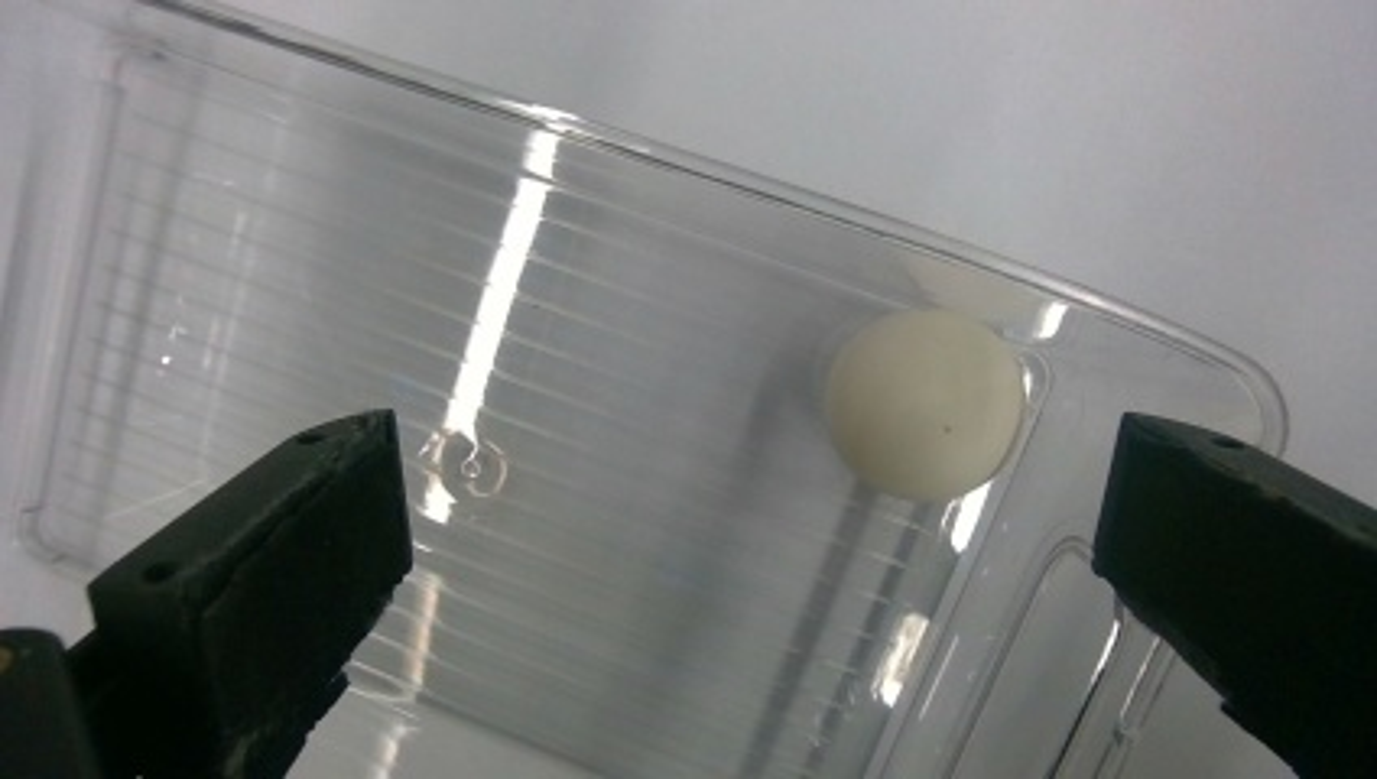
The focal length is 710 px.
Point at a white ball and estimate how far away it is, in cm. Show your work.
Location: (923, 381)
Edge pixels: (826, 405), (1021, 405)
Size in the image = 1021 − 826 = 195 px
Physical size ≈ 4.2 cm
Depth = focal length × physical size ÷ size in the image = 710 × 4.2 ÷ 195 = 15.3 cm
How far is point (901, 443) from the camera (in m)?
0.151
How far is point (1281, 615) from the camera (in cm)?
6.8
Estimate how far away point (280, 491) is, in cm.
6.6
